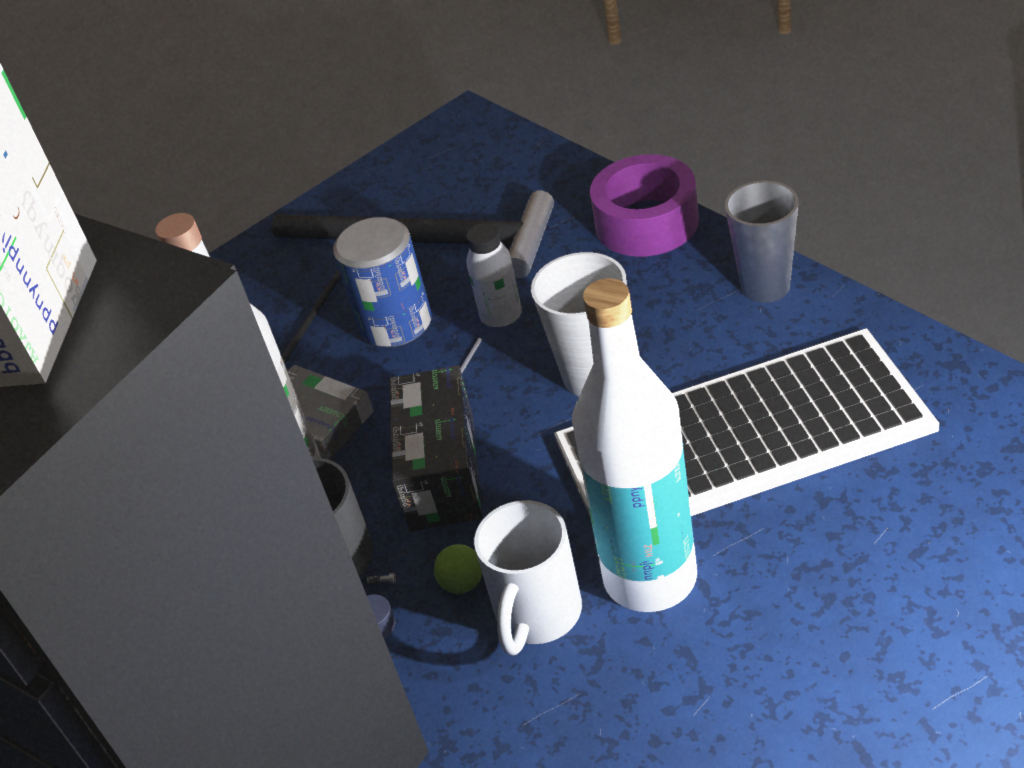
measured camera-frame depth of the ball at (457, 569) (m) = 1.09
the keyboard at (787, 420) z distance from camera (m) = 1.17
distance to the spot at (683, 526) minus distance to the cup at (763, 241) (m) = -0.21
